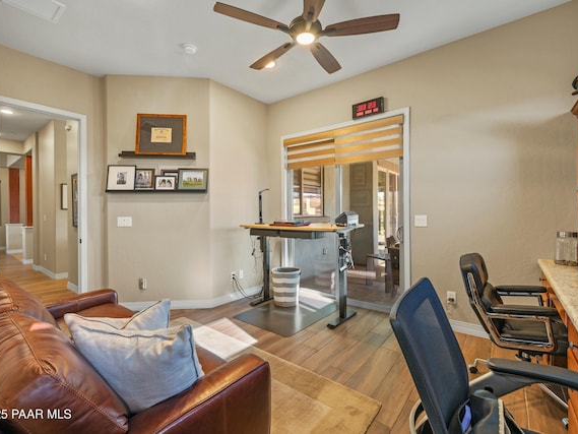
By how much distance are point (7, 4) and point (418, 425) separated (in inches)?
150

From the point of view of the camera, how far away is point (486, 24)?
246 cm

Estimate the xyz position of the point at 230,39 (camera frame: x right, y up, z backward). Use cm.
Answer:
(-57, 173, -271)

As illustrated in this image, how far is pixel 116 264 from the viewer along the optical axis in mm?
3391

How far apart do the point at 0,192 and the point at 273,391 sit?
1055 cm

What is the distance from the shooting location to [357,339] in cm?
263

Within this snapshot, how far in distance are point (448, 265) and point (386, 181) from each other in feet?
3.95

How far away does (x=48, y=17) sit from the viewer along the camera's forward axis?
241 centimetres

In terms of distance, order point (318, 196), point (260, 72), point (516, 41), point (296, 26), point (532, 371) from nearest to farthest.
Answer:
point (532, 371) < point (296, 26) < point (516, 41) < point (260, 72) < point (318, 196)

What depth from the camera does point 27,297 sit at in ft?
4.89

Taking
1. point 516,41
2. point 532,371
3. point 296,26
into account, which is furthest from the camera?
point 516,41

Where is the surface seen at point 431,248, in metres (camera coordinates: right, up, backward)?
(1.50, -0.33, -2.88)

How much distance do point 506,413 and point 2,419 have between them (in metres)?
1.51

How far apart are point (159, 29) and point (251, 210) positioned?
2342 mm

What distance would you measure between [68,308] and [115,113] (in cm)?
239

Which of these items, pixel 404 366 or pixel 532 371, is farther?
pixel 404 366

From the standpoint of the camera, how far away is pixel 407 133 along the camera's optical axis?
299 cm

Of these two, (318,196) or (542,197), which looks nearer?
(542,197)

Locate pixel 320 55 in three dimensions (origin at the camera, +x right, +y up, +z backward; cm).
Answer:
(27, 137, -234)

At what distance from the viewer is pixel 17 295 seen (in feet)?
4.60

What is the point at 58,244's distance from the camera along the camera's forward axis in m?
4.95

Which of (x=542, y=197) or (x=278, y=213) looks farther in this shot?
(x=278, y=213)

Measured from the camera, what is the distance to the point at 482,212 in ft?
8.49
